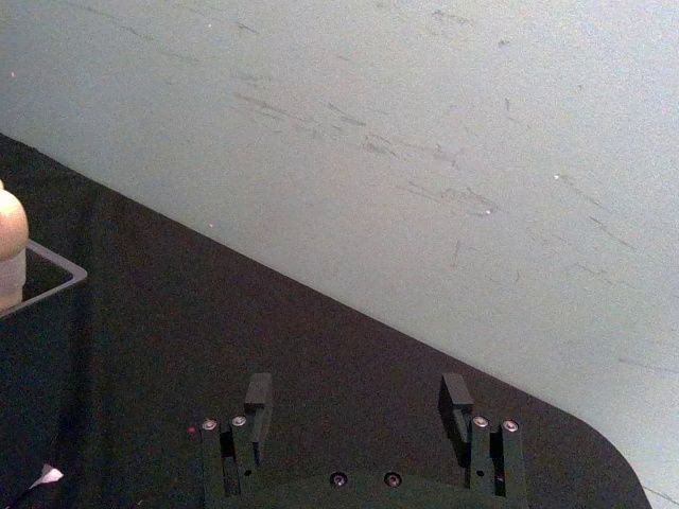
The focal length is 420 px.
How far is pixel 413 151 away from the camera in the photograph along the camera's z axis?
380 millimetres

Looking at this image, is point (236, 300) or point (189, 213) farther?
point (189, 213)

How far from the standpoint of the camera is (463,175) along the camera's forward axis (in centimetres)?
37.5

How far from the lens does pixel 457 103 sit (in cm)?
35.5

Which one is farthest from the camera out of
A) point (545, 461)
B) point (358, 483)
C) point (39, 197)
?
point (39, 197)

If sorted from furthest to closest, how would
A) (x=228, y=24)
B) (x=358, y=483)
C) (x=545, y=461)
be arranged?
(x=228, y=24)
(x=545, y=461)
(x=358, y=483)

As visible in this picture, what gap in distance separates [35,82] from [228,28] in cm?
25.8

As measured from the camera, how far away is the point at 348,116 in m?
0.386

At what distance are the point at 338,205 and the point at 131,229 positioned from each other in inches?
8.37

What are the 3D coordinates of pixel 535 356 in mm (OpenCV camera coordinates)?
(199, 102, 417)

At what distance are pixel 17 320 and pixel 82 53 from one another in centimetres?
42.2

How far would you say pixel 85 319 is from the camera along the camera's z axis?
0.310 m

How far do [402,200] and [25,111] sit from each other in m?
0.458

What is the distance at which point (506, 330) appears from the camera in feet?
1.363

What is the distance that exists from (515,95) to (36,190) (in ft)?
1.529

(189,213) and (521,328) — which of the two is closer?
(521,328)

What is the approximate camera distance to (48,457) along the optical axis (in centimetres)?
20.9

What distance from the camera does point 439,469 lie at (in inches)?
12.22

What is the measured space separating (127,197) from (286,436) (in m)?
0.336

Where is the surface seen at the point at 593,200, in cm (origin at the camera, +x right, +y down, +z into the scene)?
(21.7, -4.6, 35.1)

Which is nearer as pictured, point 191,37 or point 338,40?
point 338,40

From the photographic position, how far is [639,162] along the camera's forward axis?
331mm

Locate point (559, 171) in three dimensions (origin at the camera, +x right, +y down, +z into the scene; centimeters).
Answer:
(18.8, -7.1, 35.1)
